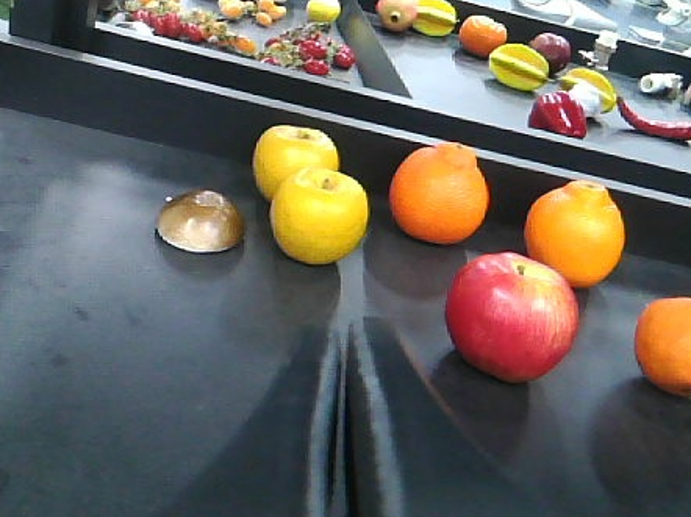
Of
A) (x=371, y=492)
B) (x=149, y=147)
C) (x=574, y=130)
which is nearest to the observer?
(x=371, y=492)

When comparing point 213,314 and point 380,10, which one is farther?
point 380,10

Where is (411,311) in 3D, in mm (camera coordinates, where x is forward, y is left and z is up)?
(640, -53, -43)

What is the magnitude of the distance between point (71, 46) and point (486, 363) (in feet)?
1.799

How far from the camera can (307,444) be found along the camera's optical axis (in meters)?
0.085

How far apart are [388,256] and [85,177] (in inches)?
11.01

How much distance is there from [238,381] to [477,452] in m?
0.443

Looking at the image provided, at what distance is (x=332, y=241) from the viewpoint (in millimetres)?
623

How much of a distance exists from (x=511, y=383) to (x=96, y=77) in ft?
1.583

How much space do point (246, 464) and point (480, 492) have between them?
23 millimetres

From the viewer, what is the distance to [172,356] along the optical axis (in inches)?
20.39

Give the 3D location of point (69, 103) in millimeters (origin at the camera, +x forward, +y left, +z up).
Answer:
(765, 276, 154)

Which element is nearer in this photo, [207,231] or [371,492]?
[371,492]

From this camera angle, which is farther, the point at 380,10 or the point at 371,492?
the point at 380,10

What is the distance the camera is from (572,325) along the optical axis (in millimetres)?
562

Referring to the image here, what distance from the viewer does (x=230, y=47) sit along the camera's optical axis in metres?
1.167

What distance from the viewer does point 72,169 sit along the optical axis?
695mm

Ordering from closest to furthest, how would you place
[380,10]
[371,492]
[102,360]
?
1. [371,492]
2. [102,360]
3. [380,10]

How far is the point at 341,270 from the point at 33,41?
1.311 feet

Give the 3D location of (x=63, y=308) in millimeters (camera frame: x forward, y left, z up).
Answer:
(532, 191, -33)

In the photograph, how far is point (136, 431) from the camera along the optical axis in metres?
0.458

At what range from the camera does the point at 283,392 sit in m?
0.096

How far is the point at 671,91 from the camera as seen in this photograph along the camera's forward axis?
5.149 ft
